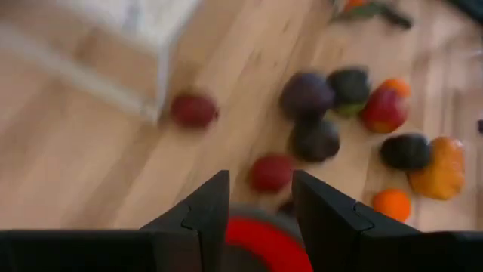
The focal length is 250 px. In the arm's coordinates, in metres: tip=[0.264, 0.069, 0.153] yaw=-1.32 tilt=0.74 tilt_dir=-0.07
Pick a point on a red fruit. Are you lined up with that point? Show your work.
Red fruit: pixel (272, 168)
Going straight down, the gripper lands at: (211, 206)
Offset right in the picture: about 0.058 m
Offset up in the picture: about 0.038 m
Picture right, in the arm's axes = (cos(yaw), sin(yaw)) = (cos(-1.32), sin(-1.32)) = (0.248, -0.969)
Picture up, in the arm's axes = (-sin(yaw), cos(yaw)) = (0.969, 0.248)
Move = offset right * picture right + offset up * picture up = 0.058 * (0.248, -0.969) + 0.038 * (0.969, 0.248) = (0.051, -0.047) m
Target = tip + move = (0.264, 0.069) + (0.051, -0.047) = (0.315, 0.022) m
Distance to move = sqrt(0.051^2 + (-0.047)^2) = 0.069 m
Lined up (within 0.02 m)? 0.069 >= 0.02, so no
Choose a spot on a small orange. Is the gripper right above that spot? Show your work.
Small orange: pixel (391, 202)
Going straight down, the gripper lands at: (211, 206)
Offset right in the picture: about 0.222 m
Offset up in the picture: about 0.006 m
Picture right, in the arm's axes = (cos(yaw), sin(yaw)) = (cos(-1.32), sin(-1.32)) = (0.248, -0.969)
Picture up, in the arm's axes = (-sin(yaw), cos(yaw)) = (0.969, 0.248)
Move = offset right * picture right + offset up * picture up = 0.222 * (0.248, -0.969) + 0.006 * (0.969, 0.248) = (0.061, -0.214) m
Target = tip + move = (0.264, 0.069) + (0.061, -0.214) = (0.325, -0.145) m
Distance to move = sqrt(0.061^2 + (-0.214)^2) = 0.223 m
Lined up (within 0.02 m)? 0.223 >= 0.02, so no
